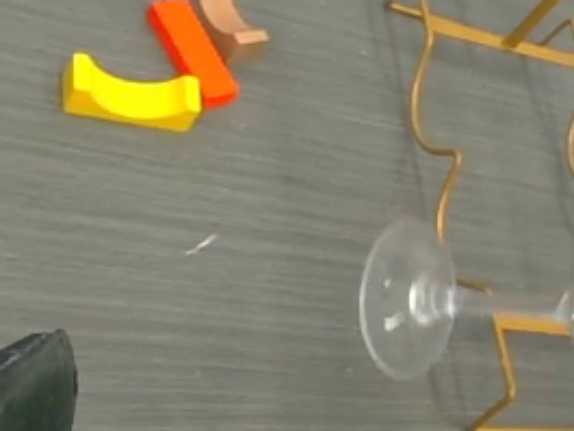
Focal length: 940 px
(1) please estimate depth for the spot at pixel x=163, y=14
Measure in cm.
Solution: 60.7 centimetres.
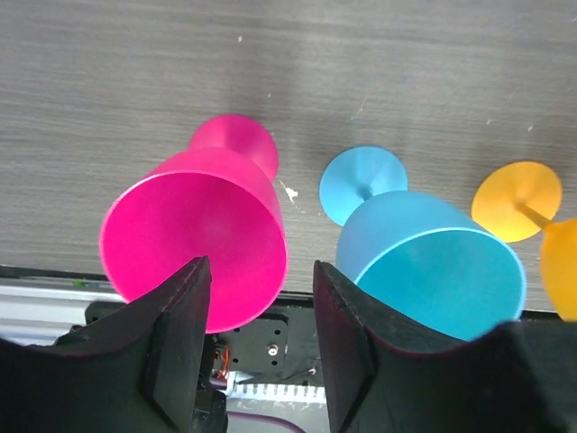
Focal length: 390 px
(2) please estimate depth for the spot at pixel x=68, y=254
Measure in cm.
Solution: 35.3 centimetres.
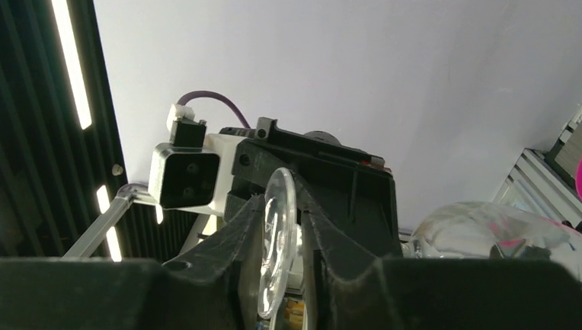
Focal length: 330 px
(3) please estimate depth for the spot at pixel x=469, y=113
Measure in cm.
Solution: 68.7 centimetres.
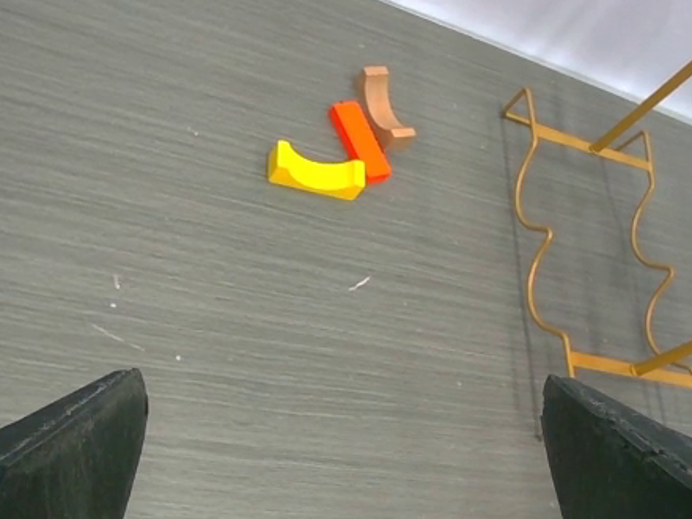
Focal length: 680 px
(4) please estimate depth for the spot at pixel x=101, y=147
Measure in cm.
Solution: 50.6 centimetres.
